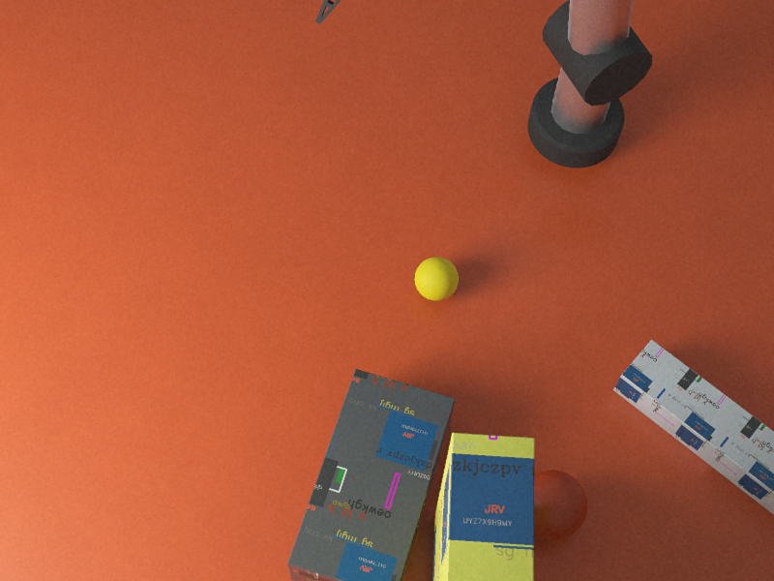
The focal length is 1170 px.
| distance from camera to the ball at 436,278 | 1047 mm |
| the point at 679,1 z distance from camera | 1235 mm |
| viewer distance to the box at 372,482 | 942 mm |
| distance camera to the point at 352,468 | 947 mm |
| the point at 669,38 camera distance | 1214 mm |
